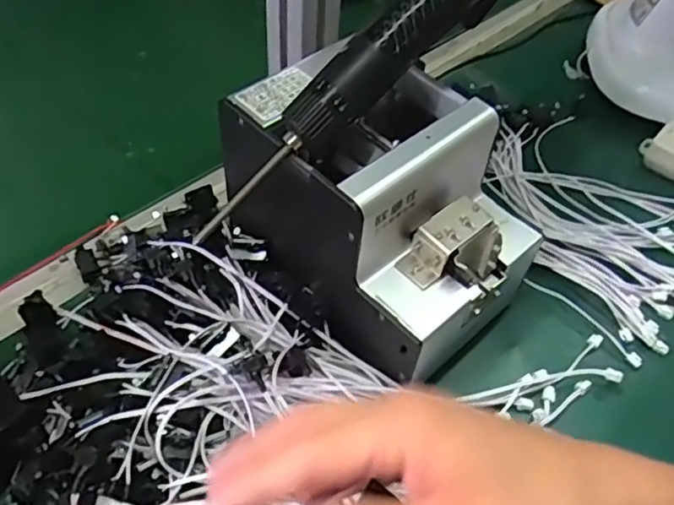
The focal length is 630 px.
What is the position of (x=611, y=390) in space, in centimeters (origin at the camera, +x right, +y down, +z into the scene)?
(19.0, 9.6, 43.6)

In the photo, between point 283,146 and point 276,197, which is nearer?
point 283,146

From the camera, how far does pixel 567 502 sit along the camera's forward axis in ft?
0.682

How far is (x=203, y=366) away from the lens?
0.381 meters

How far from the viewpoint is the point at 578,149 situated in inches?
25.28

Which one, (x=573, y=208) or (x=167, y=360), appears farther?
(x=573, y=208)

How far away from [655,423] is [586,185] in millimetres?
209

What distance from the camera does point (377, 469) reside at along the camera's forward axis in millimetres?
216

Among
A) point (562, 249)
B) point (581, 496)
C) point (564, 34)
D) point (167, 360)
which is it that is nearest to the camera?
point (581, 496)

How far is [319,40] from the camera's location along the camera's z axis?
18.72 inches

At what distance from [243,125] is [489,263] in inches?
6.80

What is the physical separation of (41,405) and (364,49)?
28.2 cm

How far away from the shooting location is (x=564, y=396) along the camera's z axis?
424mm

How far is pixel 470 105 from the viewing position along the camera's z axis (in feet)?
1.287

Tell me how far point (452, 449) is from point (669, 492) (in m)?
0.088

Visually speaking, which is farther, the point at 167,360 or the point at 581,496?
the point at 167,360

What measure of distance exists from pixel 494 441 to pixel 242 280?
0.241 metres

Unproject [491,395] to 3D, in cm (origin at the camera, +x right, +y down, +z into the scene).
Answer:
(10.2, 9.5, 41.7)

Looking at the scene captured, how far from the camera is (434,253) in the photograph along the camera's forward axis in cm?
38.0

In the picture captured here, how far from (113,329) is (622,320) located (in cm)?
35.7

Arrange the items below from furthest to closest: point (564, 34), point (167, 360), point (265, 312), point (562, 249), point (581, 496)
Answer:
point (564, 34) → point (562, 249) → point (265, 312) → point (167, 360) → point (581, 496)

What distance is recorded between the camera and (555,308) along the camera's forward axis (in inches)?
18.50

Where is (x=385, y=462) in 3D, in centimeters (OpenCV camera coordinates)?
(1.7, 7.2, 21.6)
